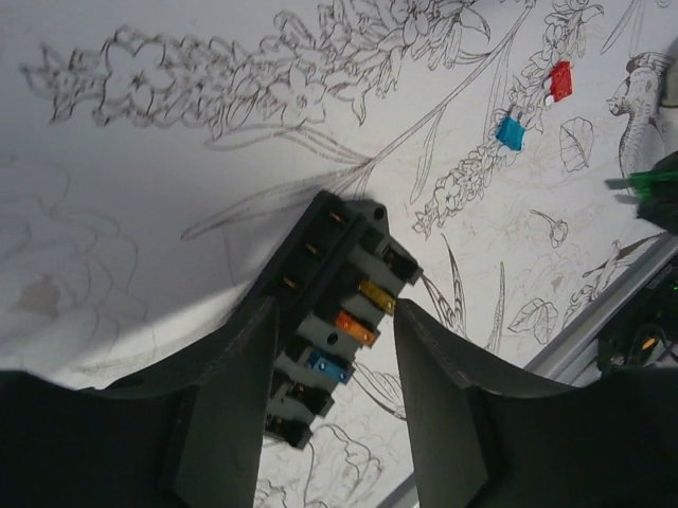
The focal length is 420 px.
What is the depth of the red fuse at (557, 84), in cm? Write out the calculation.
True span ≈ 1.9 cm
Endpoints: (556, 65), (559, 100)
Span in the image = √((559 - 556)² + (100 - 65)²) = 35 px
Distance from the camera = focal length · true span / span in the image = 420 · 1.9 / 35 = 22.8 cm
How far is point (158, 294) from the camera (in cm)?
14.4
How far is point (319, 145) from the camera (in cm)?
16.1
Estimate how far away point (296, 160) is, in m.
0.157
